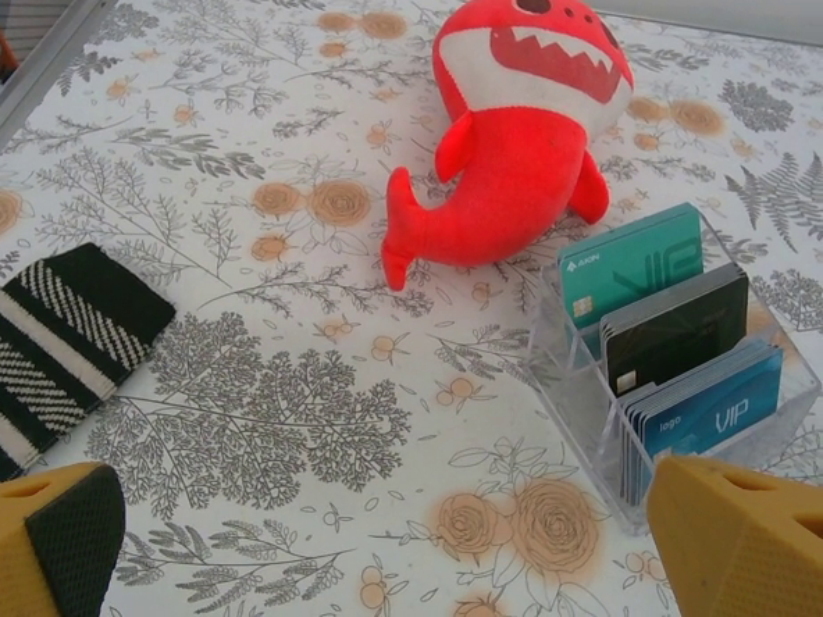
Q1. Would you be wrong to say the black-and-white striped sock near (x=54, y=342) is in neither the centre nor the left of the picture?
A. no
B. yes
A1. B

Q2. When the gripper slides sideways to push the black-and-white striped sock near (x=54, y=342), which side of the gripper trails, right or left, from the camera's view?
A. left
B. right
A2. B

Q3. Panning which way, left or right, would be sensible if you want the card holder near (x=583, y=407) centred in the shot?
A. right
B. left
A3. A

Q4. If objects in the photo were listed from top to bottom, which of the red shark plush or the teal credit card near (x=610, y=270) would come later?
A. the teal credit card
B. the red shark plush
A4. A

